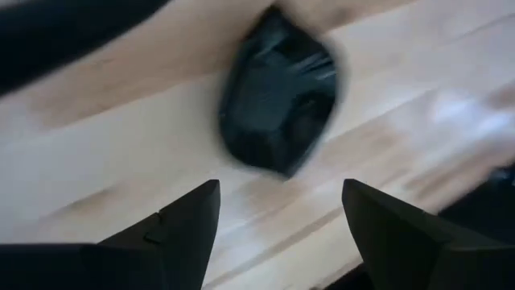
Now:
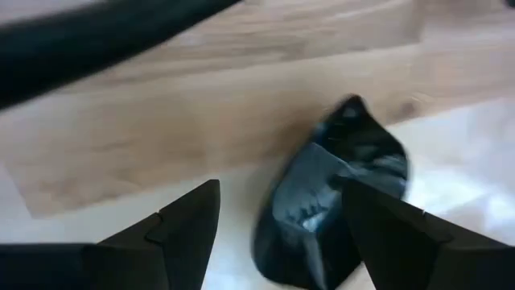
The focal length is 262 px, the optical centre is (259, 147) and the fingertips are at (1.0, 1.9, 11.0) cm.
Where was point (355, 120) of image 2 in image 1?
[281, 28]
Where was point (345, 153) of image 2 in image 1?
[281, 61]
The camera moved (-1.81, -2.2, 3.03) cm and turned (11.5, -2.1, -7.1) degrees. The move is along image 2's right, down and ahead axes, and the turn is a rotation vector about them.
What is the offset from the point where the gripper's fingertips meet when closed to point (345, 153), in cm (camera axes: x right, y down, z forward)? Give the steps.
Same point in image 1: (281, 61)
Lens distortion: small
With the camera's turn undone = (281, 61) rotated by (-11.5, 2.1, 7.1) degrees = (296, 120)
Parallax in x = 296 - 345 = -49 px
Pixels from centre = 296 - 259 = 37 px
Depth = (focal length * move right - pixels from centre * move ahead) / parallax = (262 * (-1.81) - 37 * 3.03) / (-49) = (-474.22 - 112.11) / (-49) = -586.33 / (-49) = 12.0 cm
Right of the camera = (x - centre x) * depth / focal length = (345 - 259) * 12.0 / 262 = 3.9 cm
Down from the camera = (y - centre y) * depth / focal length = (153 - 147) * 12.0 / 262 = 0.3 cm
Offset = (right, down, depth) - fingertips = (3.9, 0.3, 12.0) - (1.0, 1.9, 11.0) = (2.9, -1.6, 1.0) cm
Between the fingers? no
